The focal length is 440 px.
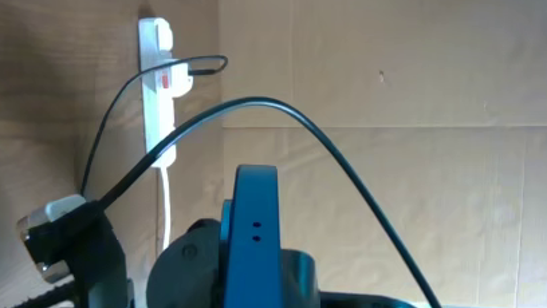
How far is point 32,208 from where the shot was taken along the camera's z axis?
14.54 inches

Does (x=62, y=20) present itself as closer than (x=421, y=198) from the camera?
Yes

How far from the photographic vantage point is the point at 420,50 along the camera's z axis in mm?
912

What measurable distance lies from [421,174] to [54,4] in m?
0.786

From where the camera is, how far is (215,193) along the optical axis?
0.971 meters

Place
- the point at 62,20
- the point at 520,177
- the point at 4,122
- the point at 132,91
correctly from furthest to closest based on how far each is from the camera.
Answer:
the point at 520,177 → the point at 132,91 → the point at 62,20 → the point at 4,122

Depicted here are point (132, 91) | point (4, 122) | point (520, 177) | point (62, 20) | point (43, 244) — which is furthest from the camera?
point (520, 177)

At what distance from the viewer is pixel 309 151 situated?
992 mm

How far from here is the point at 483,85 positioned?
900 mm

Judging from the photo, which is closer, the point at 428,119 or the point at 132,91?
the point at 132,91

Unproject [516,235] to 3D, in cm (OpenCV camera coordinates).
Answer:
(50.4, 16.8, 93.6)

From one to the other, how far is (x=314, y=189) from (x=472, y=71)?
0.411 metres

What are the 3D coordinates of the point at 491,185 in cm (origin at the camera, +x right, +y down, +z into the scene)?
(45.0, 6.4, 92.9)

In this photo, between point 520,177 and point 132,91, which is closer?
point 132,91

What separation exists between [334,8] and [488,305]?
72.1cm

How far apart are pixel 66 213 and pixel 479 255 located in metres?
0.925

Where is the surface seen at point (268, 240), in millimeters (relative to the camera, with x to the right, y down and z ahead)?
(-1, 17, 89)

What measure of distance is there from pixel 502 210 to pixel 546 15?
398 mm

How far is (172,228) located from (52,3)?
413mm

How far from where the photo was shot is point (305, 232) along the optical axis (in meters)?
1.023

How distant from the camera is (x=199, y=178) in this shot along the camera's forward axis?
856 mm

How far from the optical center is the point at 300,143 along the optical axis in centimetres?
99.3

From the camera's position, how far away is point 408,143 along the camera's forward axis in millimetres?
947
